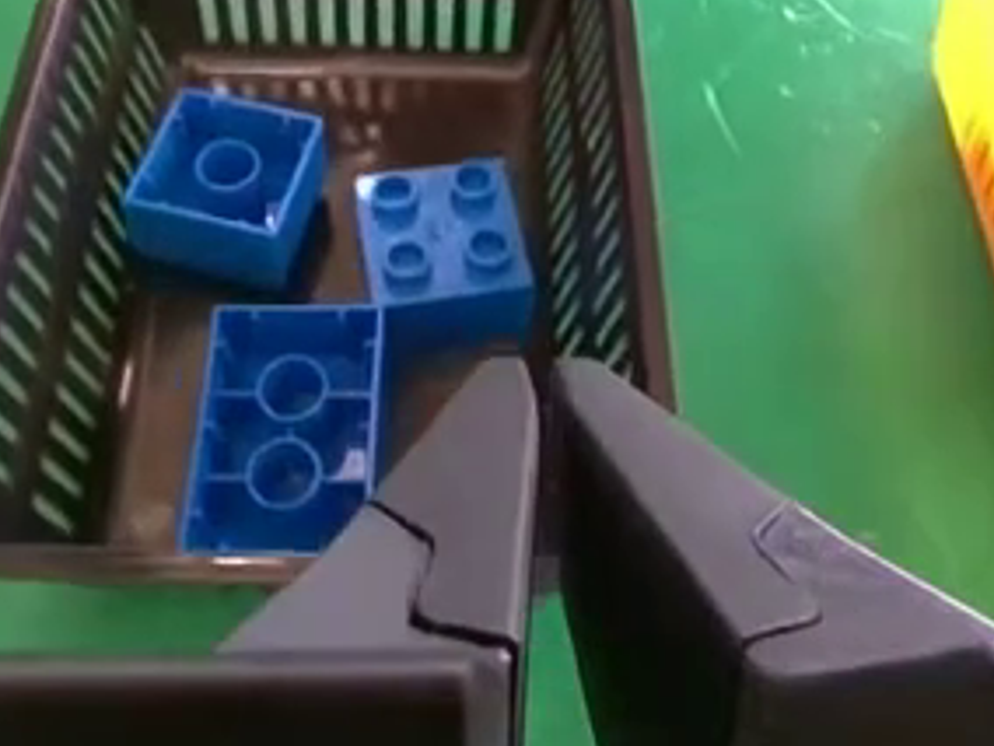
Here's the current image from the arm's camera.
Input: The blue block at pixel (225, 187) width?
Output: 3.5 centimeters
